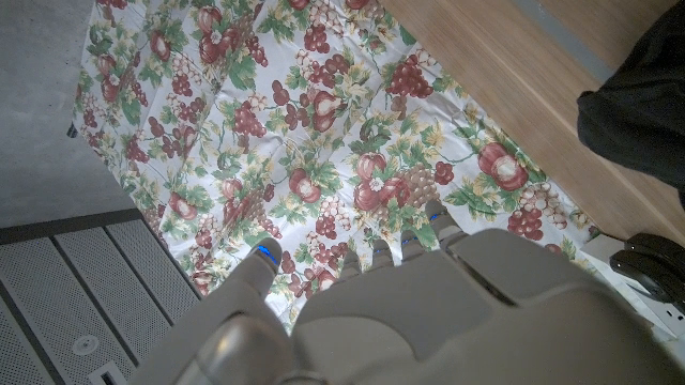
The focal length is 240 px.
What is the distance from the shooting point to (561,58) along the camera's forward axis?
0.255 meters

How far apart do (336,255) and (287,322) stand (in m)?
0.260

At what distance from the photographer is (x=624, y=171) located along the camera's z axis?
1.023 ft

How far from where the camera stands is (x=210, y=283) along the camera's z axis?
778 mm

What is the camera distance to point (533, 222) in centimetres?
45.3

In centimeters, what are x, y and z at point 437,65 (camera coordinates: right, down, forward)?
(18.9, -25.7, 47.7)

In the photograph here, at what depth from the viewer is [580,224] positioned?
424mm

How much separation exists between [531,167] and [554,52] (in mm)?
238

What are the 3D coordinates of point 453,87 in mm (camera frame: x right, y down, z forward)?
(218, -214, 470)

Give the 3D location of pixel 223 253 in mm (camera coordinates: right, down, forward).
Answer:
(-378, 143, 742)

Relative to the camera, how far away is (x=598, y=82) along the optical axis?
0.240 metres

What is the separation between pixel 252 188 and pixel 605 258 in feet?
2.559

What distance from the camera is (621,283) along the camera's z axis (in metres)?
0.414

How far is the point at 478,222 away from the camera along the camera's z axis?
483 millimetres

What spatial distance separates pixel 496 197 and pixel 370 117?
0.985ft

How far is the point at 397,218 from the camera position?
54.5 cm
